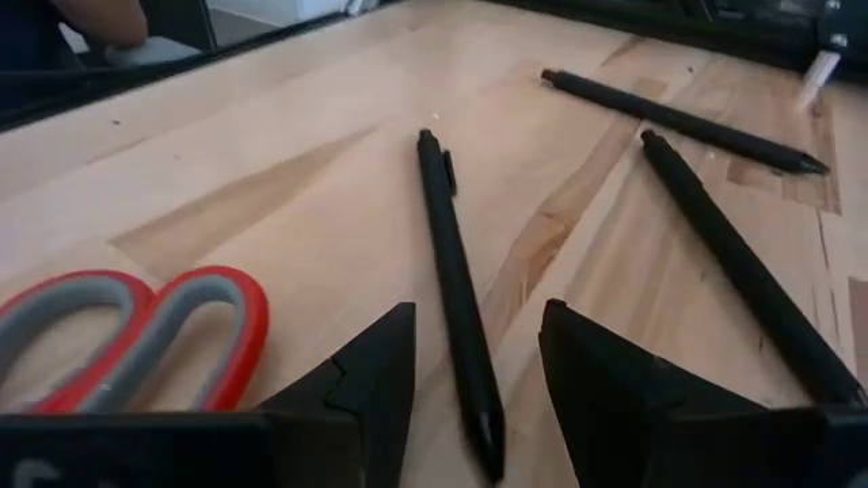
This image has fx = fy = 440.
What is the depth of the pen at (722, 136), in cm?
21.5
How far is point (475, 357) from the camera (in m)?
0.114
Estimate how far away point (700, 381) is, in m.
0.066
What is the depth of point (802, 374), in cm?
11.8
